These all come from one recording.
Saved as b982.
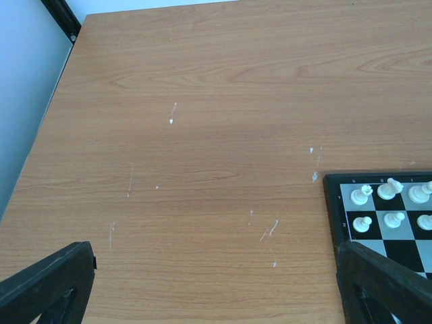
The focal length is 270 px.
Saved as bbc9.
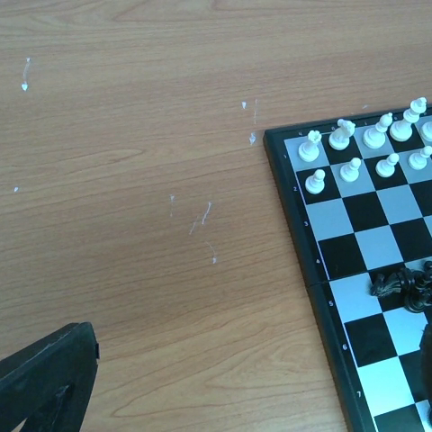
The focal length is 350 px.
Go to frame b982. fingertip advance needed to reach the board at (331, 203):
183 mm
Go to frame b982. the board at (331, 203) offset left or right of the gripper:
133 mm right
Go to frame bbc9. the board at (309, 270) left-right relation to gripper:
right
